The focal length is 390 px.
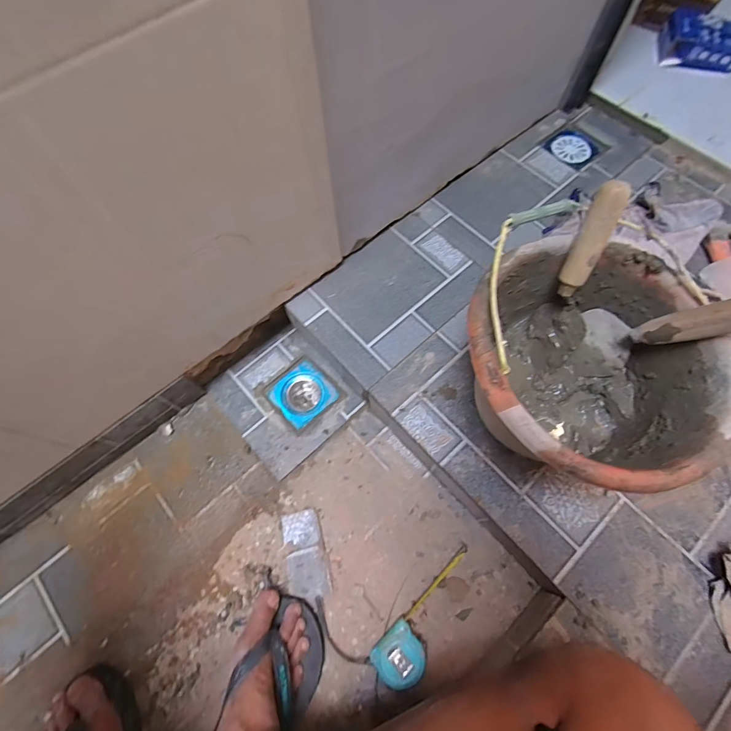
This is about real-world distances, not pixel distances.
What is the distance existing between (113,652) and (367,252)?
0.724m

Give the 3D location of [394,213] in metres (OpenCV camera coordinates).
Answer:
(0.054, -0.280, 0.716)

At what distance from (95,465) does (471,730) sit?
61.7 centimetres

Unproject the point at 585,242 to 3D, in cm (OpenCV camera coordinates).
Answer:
(25.3, -14.1, 44.7)

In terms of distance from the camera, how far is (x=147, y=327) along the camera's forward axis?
516 mm

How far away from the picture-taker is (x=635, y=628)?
0.480 metres

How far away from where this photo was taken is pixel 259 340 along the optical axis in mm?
731

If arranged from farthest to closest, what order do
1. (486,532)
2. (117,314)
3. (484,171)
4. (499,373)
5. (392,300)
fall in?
(484,171)
(392,300)
(486,532)
(117,314)
(499,373)

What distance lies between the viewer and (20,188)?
12.30 inches

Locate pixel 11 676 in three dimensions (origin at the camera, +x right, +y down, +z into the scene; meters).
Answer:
(-0.489, 0.429, 0.538)

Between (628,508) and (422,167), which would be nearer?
(628,508)

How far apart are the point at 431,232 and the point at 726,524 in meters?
0.623

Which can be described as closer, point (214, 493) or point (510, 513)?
point (510, 513)

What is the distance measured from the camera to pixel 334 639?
1.803 ft

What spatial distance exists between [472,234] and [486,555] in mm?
543

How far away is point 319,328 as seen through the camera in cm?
65.0

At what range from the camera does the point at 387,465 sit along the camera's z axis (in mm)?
641

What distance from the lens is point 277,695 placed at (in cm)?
47.1

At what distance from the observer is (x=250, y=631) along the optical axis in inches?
19.62

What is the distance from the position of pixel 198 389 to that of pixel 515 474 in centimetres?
52.6

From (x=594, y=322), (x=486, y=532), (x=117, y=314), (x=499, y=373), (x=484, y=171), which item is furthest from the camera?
(x=484, y=171)

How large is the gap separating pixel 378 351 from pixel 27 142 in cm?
46.1

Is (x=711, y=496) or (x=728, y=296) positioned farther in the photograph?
(x=728, y=296)
